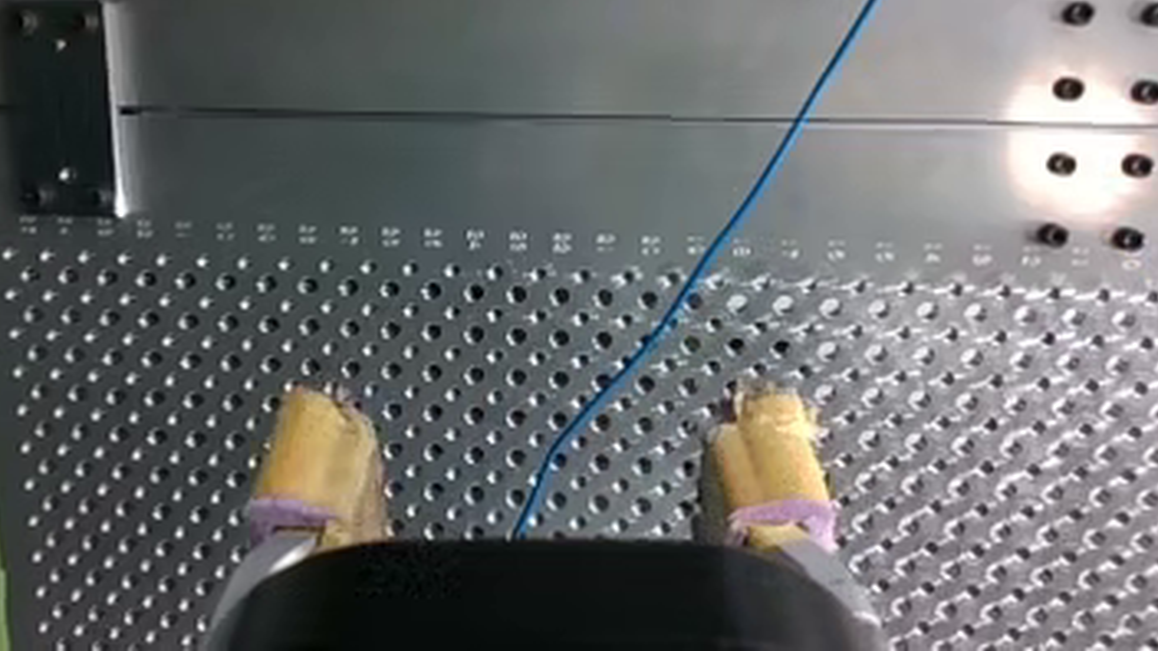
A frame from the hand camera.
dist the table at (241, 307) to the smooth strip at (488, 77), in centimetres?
Looks like 16.1 centimetres.
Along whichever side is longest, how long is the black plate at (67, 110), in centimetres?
9.7 centimetres or so.
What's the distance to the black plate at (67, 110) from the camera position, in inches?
The depth is 18.1 inches.
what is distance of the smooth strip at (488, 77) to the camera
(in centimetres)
I'd estimate 43.5 centimetres.
